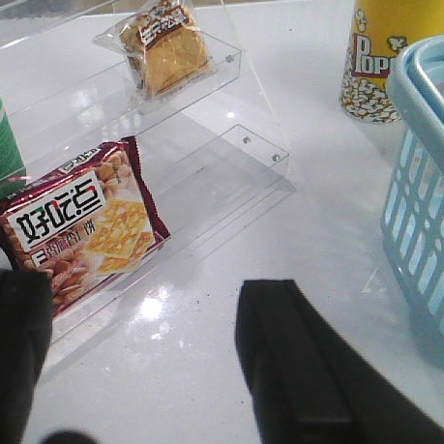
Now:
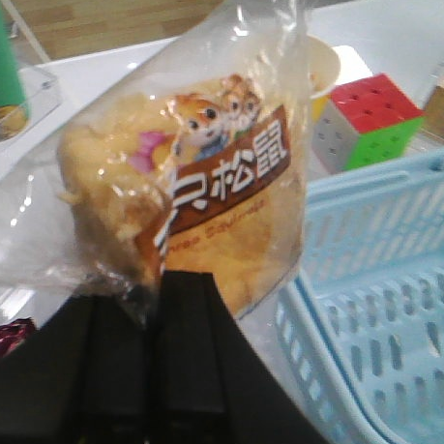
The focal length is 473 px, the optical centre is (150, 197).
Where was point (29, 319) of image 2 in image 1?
[132, 137]
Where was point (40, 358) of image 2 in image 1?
on the gripper
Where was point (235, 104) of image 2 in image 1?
out of view
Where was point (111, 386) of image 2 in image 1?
on the gripper
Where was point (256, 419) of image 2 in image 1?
on the gripper
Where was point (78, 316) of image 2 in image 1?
on the gripper
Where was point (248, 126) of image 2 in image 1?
out of view
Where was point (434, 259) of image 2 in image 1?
out of view
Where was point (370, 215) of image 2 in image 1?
out of view
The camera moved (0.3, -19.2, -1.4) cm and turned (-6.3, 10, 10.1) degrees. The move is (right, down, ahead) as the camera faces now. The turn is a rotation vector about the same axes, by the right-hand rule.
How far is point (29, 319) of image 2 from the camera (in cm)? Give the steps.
Match in image 1: (132, 137)
Lens distortion: small
Corrected for the turn = (132, 137) rotated by (6.3, -10, -10.1) degrees = (31, 93)
Parallax in y = 93 - 319 = -226 px
Pixels from centre = 93 - 197 = -104 px
Depth = (focal length * move down - pixels from centre * move ahead) / parallax = (473 * (-19.2) - (-104) * (-1.4)) / (-226) = (-9081.6 - 145.6) / (-226) = -9227.2 / (-226) = 40.8 cm
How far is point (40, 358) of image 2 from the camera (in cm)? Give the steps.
Match in image 1: it moves with the camera, so can't triangulate
Depth ≈ 7.9 cm
